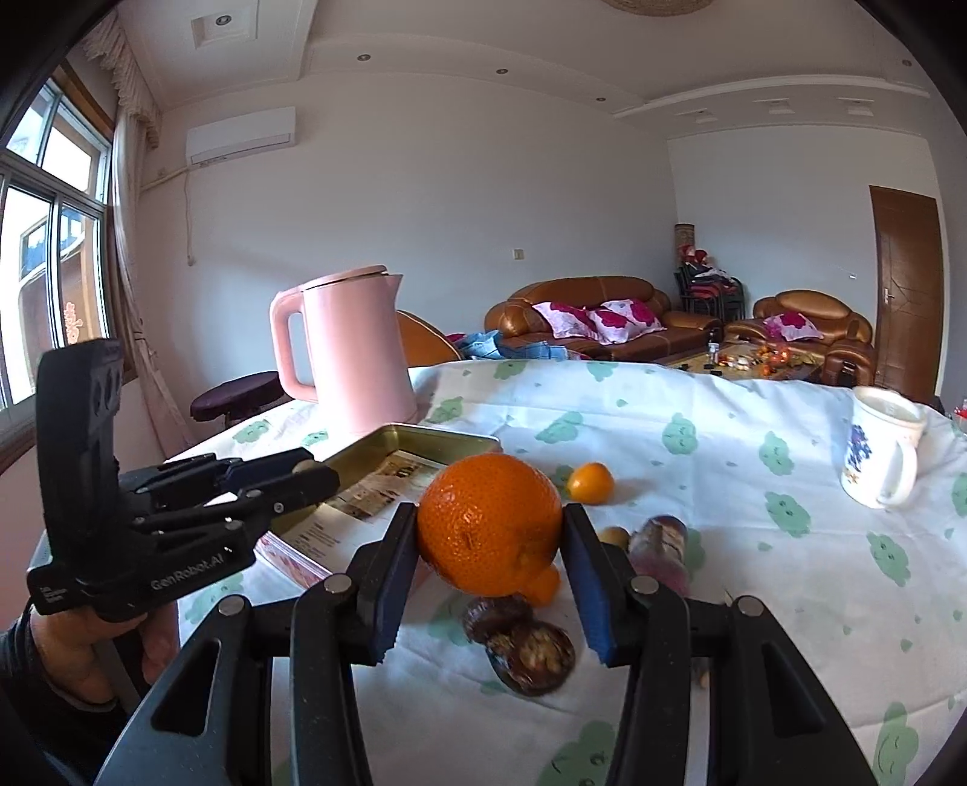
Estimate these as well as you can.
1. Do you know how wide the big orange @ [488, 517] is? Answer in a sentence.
To fit around the big orange @ [488, 517], the fingers should spread 43 mm.
